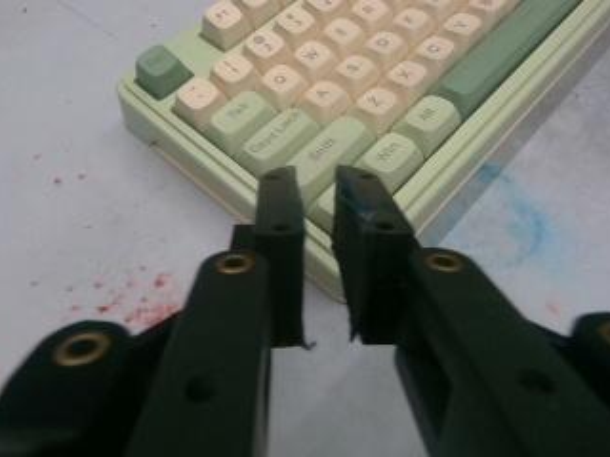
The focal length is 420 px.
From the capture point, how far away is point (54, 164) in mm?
202

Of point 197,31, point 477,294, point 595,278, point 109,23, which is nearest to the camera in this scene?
point 477,294

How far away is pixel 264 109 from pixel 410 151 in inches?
2.32

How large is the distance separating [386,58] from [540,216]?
8.8 centimetres

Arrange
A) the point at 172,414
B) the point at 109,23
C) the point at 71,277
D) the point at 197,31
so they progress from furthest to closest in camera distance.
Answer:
the point at 109,23, the point at 197,31, the point at 71,277, the point at 172,414

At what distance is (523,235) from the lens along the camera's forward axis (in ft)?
0.517

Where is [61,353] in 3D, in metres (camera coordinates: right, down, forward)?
(-0.036, 0.018, 0.059)

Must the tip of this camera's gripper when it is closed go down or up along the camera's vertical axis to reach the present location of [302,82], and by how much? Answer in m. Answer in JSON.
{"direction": "up", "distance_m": 0.055}

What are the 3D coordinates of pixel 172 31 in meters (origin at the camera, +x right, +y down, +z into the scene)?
(-0.080, -0.119, 0.247)

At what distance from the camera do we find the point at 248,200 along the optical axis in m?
0.151

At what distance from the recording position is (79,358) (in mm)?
58

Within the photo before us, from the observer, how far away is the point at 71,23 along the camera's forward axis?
0.264 meters

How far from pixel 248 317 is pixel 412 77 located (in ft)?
0.436

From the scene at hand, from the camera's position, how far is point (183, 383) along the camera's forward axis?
0.053m

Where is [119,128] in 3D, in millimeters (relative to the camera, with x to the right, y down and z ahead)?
(-96, -52, 210)

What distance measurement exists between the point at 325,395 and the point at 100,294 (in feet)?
0.318

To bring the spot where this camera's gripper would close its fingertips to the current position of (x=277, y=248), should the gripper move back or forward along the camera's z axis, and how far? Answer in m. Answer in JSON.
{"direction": "back", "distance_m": 0.026}

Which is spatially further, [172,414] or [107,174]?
[107,174]

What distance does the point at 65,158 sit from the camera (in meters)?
0.203

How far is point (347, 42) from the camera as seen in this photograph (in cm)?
17.7

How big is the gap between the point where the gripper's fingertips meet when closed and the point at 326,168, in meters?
0.042

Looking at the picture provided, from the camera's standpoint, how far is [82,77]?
0.769 ft

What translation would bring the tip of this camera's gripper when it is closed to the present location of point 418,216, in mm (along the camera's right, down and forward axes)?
(38, 0, 39)

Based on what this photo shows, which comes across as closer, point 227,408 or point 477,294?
point 227,408

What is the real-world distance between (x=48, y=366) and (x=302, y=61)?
0.149 metres

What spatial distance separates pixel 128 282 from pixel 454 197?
0.446 feet

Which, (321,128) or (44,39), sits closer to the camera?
(321,128)
